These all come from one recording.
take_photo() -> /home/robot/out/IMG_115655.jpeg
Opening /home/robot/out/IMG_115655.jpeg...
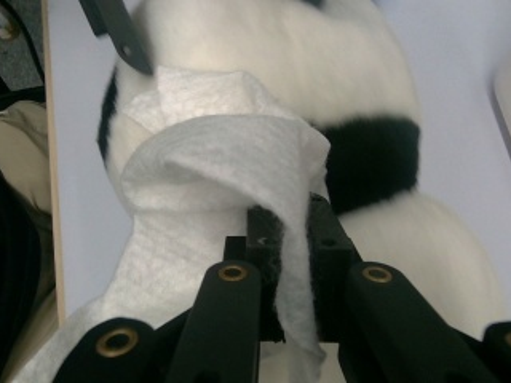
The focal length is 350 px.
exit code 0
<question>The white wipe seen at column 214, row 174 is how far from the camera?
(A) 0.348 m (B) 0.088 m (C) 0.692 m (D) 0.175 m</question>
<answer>(B)</answer>
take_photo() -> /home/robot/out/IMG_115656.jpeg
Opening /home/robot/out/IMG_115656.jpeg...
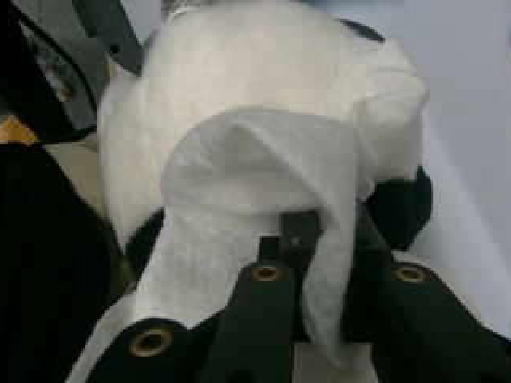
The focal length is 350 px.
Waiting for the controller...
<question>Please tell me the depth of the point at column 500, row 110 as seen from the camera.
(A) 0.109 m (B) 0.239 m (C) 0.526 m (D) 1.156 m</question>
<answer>(B)</answer>
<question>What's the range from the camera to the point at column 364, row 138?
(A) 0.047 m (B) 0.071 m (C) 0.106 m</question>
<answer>(C)</answer>
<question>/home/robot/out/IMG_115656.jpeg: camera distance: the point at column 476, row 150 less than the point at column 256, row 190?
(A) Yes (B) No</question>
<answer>(B)</answer>
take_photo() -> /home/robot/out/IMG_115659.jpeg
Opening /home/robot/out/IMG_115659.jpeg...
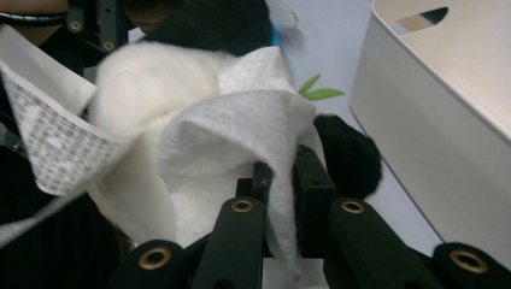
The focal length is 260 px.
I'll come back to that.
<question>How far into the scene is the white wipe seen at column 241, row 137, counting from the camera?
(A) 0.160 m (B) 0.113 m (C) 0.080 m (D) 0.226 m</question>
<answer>(C)</answer>
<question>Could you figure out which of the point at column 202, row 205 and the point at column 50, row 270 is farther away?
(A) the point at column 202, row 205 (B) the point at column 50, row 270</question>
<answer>(B)</answer>
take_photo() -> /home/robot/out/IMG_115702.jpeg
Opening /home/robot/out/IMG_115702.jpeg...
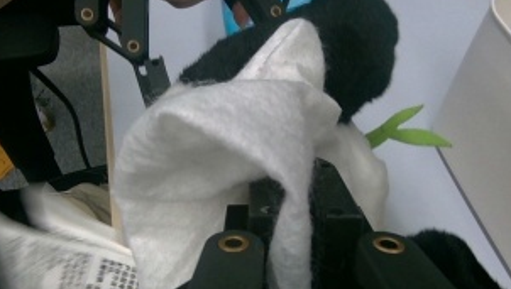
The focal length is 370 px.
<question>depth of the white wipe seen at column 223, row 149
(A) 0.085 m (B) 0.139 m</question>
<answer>(A)</answer>
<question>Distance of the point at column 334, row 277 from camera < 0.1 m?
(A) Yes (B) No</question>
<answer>(A)</answer>
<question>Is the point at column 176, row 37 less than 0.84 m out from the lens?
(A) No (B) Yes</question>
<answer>(B)</answer>
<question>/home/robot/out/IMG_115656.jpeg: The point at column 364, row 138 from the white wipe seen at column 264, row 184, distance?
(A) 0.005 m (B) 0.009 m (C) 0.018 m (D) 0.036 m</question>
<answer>(D)</answer>
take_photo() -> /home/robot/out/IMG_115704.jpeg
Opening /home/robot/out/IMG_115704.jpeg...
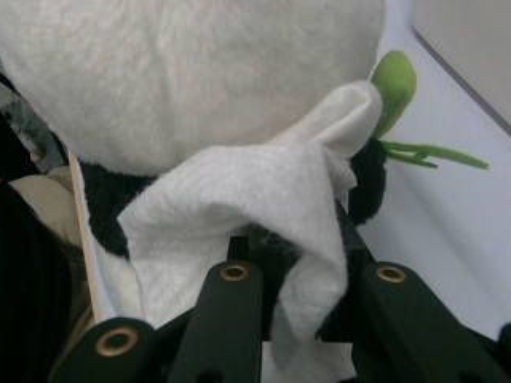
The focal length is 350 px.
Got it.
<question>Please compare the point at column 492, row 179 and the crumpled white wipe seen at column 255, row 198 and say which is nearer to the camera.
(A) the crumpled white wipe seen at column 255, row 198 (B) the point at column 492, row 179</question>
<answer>(A)</answer>
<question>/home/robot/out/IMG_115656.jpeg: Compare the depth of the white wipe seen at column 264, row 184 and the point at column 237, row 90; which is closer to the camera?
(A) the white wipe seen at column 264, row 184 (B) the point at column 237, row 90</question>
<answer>(A)</answer>
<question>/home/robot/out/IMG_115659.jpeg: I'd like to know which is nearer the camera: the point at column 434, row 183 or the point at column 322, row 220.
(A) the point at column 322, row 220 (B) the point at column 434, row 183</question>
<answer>(A)</answer>
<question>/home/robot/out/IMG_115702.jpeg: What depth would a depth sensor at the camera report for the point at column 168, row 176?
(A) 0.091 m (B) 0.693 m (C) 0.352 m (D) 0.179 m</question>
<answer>(A)</answer>
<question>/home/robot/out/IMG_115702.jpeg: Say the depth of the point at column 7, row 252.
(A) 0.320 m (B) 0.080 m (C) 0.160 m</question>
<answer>(A)</answer>
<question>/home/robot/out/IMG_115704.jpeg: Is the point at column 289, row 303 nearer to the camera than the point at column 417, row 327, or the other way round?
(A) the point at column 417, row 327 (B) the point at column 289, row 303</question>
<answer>(A)</answer>
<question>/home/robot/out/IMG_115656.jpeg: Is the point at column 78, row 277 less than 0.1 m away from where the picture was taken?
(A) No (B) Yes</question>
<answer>(A)</answer>
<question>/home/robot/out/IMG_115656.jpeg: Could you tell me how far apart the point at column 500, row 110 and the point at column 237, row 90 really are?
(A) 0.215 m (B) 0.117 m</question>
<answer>(A)</answer>
